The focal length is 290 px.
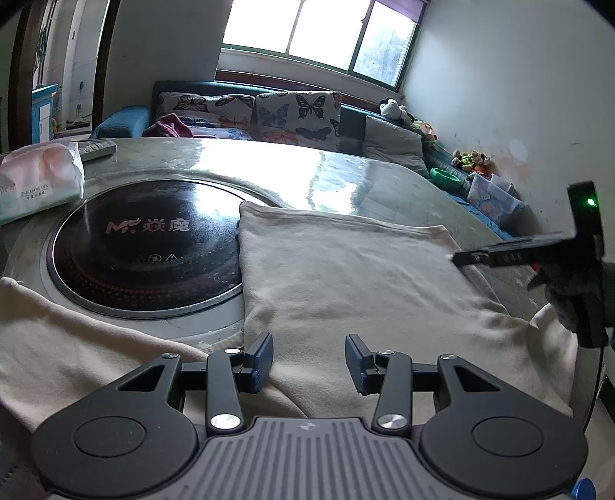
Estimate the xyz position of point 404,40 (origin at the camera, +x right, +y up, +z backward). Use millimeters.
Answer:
(1090, 2610, -2338)

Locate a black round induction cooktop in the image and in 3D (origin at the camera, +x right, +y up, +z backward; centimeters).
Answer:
[146, 246], at (-14.4, 2.0, -22.4)

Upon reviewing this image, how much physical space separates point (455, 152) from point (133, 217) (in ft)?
8.512

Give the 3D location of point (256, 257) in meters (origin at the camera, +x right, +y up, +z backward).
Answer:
(-0.045, 0.010, -0.242)

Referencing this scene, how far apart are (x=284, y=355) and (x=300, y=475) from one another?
0.123 meters

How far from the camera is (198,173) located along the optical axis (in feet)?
1.197

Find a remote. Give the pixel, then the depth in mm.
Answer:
(96, 148), 337 mm

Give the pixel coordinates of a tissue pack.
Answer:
(39, 181)

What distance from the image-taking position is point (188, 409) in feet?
0.415

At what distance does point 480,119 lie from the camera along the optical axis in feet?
6.382

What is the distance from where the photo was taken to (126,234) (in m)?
0.229

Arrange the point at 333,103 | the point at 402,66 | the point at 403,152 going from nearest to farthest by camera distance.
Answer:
the point at 333,103 → the point at 403,152 → the point at 402,66

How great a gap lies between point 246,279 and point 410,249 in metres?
0.204

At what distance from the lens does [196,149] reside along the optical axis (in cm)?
44.5

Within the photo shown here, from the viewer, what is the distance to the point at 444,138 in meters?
2.347

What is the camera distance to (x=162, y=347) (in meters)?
0.147

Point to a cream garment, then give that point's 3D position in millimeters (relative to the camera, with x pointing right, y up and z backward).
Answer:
(346, 277), at (33, -7, -251)

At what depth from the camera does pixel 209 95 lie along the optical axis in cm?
152.0

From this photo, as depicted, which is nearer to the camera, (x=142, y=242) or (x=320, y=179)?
(x=142, y=242)

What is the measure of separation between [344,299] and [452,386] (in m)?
0.157

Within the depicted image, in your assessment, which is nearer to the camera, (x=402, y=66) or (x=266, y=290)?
(x=266, y=290)
